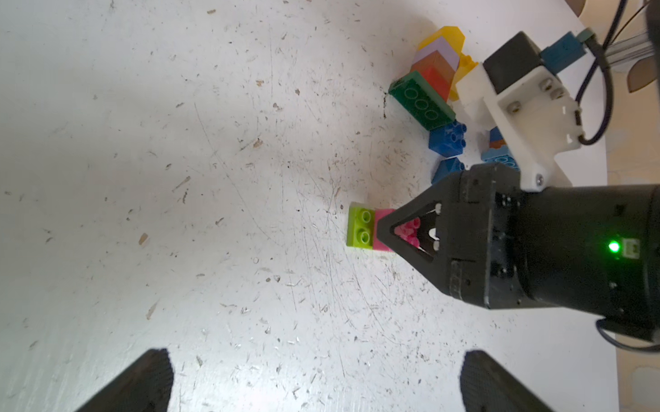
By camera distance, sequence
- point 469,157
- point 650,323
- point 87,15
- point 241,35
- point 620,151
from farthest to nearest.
1. point 620,151
2. point 469,157
3. point 241,35
4. point 87,15
5. point 650,323

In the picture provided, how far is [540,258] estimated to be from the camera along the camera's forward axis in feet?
0.507

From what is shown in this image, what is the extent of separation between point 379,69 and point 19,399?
0.325m

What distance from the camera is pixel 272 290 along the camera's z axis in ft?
0.699

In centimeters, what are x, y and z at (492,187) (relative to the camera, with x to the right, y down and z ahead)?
(8.0, -0.9, 15.3)

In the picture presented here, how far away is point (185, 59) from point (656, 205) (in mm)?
249

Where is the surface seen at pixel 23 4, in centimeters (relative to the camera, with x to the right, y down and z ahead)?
(-16.1, -9.9, 14.8)

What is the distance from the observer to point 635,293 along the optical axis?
130mm

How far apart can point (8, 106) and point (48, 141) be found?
0.021m

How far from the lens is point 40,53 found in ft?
0.494

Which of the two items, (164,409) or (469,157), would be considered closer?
(164,409)

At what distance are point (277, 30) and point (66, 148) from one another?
0.533 ft

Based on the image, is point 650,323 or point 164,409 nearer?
point 164,409

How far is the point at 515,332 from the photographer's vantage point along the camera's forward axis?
0.383 metres

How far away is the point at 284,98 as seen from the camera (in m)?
0.231

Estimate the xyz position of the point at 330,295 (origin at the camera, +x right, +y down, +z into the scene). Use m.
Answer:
(0.000, 0.065, 0.240)

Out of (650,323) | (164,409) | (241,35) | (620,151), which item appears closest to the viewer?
(164,409)

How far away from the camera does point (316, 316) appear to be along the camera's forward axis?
232 mm

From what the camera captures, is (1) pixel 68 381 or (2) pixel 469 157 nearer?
(1) pixel 68 381

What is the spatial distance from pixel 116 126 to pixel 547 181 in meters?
0.238

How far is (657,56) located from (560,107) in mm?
95

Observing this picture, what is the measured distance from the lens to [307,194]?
0.235m

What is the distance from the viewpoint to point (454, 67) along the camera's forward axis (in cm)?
30.8
